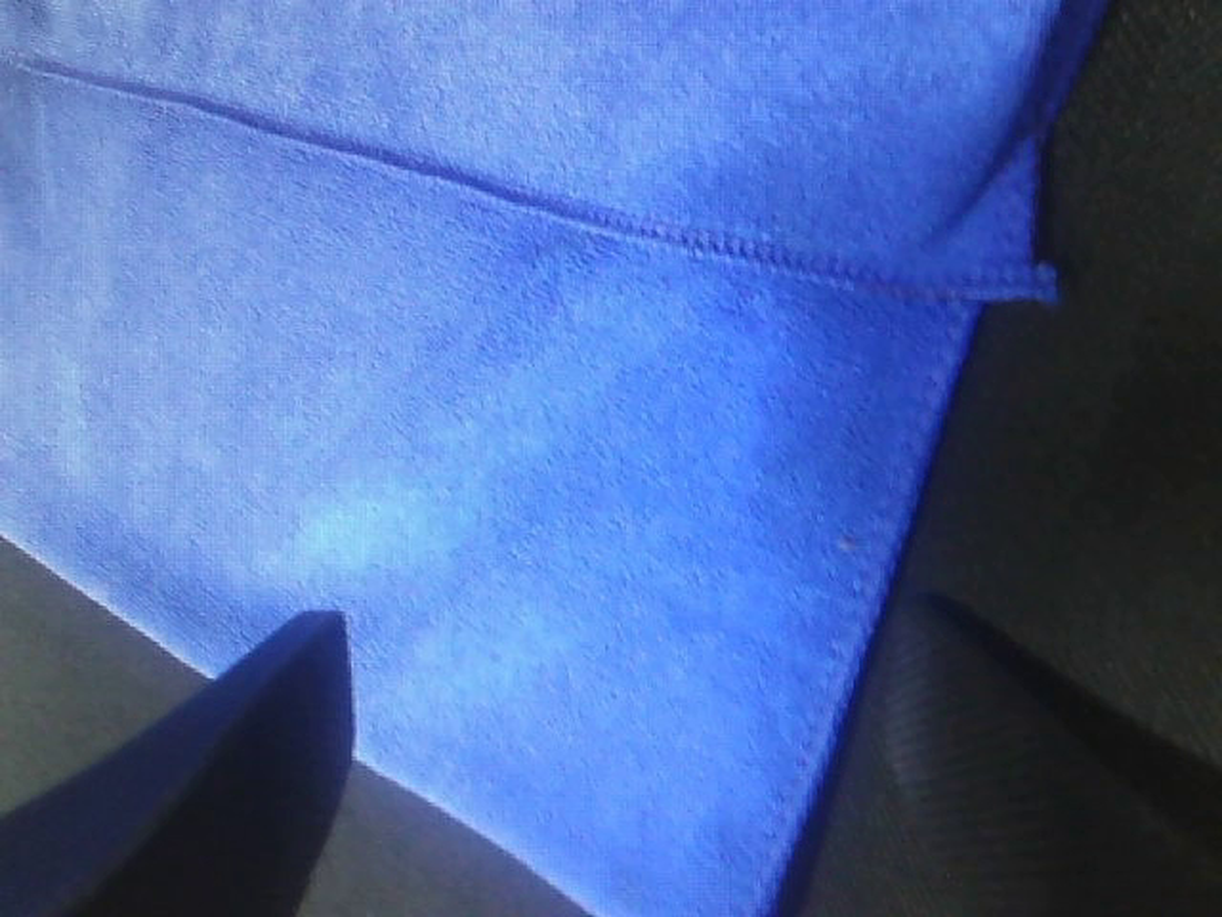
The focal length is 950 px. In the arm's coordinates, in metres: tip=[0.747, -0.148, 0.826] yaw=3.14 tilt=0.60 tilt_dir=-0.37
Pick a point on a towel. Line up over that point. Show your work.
Towel: at (535, 442)
Spot straight below the gripper: (817, 535)
Gap right in the picture ≈ -0.065 m
Gap up in the picture ≈ 0.012 m
Picture right, in the arm's axes = (cos(yaw), sin(yaw)) = (cos(3.14), sin(3.14)) = (-1.000, 0.002)
Picture up, in the arm's axes = (-sin(yaw), cos(yaw)) = (-0.002, -1.000)
Move = gap right × picture right + gap up × picture up = -0.065 × (-1.000, 0.002) + 0.012 × (-0.002, -1.000) = (0.065, -0.012) m
New position = tip + move = (0.747, -0.148) + (0.065, -0.012) = (0.812, -0.160) m
Distance to move = √(0.065² + (-0.012)²) = 0.066 m
Lined up already (within 0.02 m)? 0.066 ≥ 0.02, so no
